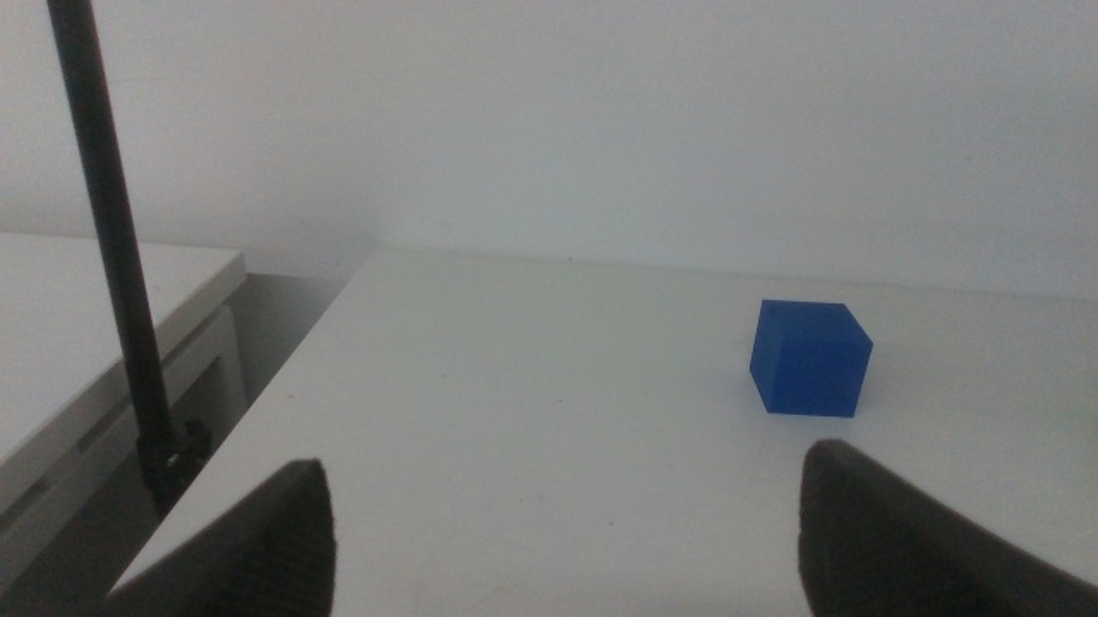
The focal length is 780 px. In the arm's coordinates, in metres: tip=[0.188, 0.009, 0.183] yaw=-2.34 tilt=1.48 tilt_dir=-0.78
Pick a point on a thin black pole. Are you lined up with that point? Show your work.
Thin black pole: pixel (117, 257)
Spot straight below the gripper: below the image
Error right in the image ≈ -0.240 m
Error up in the image ≈ 0.315 m
Image right, in the arm's axes = (cos(yaw), sin(yaw)) = (cos(-2.34), sin(-2.34)) = (-0.696, -0.718)
Image up, in the arm's axes = (-sin(yaw), cos(yaw)) = (0.718, -0.696)
Move = error right × image right + error up × image up = -0.240 × (-0.696, -0.718) + 0.315 × (0.718, -0.696) = (0.393, -0.047) m
Goal = tip + move = (0.188, 0.009) + (0.393, -0.047) = (0.581, -0.038) m
Distance to move = √(0.393² + (-0.047)²) = 0.396 m
Lined up (within 0.02 m)? 0.396 ≥ 0.02, so no
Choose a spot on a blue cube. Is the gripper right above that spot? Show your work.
Blue cube: pixel (808, 357)
Spot straight below the gripper: below the image
Error right in the image ≈ 0.154 m
Error up in the image ≈ 0.292 m
Image right, in the arm's axes = (cos(yaw), sin(yaw)) = (cos(-2.34), sin(-2.34)) = (-0.696, -0.718)
Image up, in the arm's axes = (-sin(yaw), cos(yaw)) = (0.718, -0.696)
Move = error right × image right + error up × image up = 0.154 × (-0.696, -0.718) + 0.292 × (0.718, -0.696) = (0.102, -0.314) m
Goal = tip + move = (0.188, 0.009) + (0.102, -0.314) = (0.290, -0.305) m
Distance to move = √(0.102² + (-0.314)²) = 0.330 m
Lined up (within 0.02 m)? 0.330 ≥ 0.02, so no
